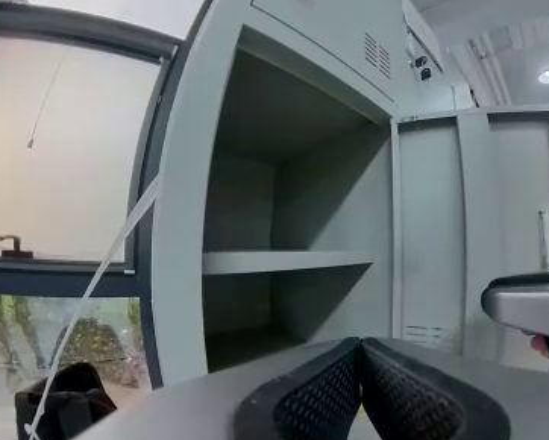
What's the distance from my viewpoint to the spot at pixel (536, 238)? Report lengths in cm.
16.0

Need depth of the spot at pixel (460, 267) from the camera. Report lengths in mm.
221

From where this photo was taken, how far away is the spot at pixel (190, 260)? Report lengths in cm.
16.1

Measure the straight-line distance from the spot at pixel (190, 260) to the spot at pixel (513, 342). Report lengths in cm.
36.9

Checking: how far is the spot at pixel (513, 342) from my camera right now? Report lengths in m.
0.161

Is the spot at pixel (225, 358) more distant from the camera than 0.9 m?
nope

